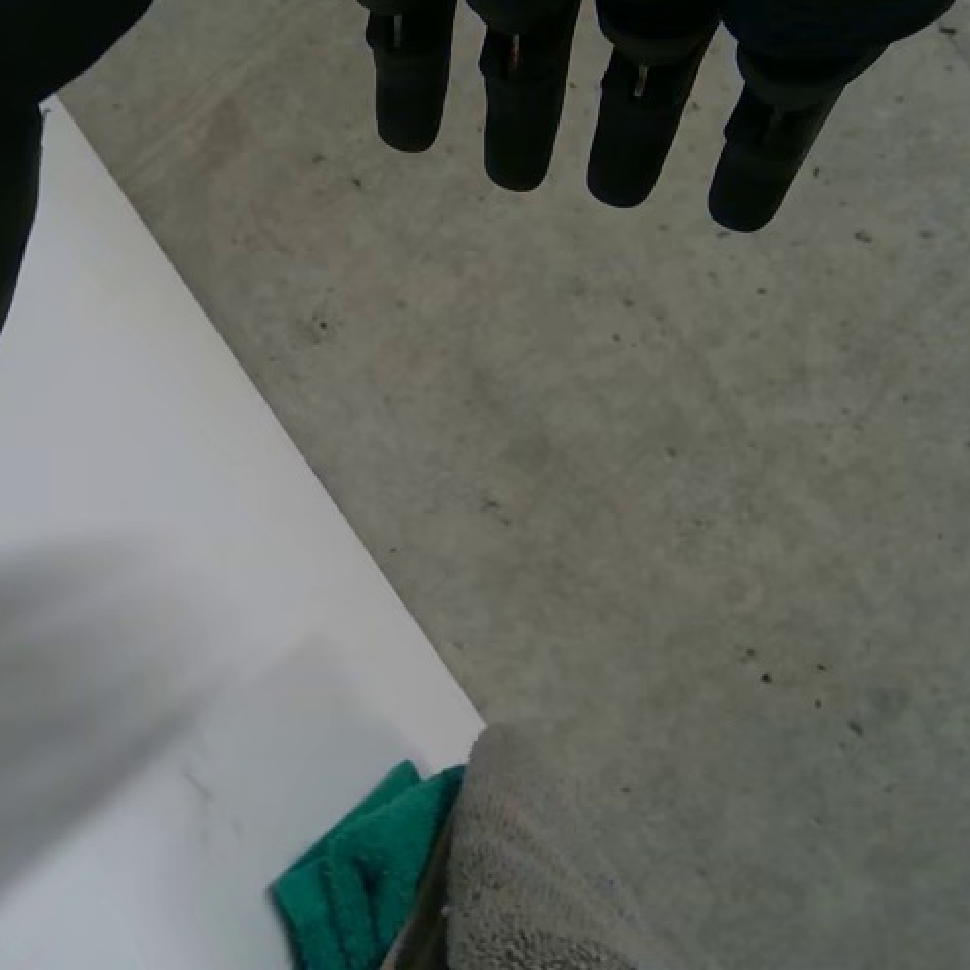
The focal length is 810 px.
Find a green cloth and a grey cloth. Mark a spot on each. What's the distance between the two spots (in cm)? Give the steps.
Green cloth: at (358, 879), depth ≈ 27.6 cm
Grey cloth: at (542, 870), depth ≈ 26.7 cm
Difference across the image ≈ 6.2 cm
Depth difference = 27.6 - 26.7 = 0.9 cm
Distance = sqrt(difference across the image^2 + depth difference^2) = sqrt(6.2^2 + 0.9^2) = 6.3 cm
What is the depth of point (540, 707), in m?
0.66
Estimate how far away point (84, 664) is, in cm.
28.3
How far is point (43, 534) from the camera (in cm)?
30.7
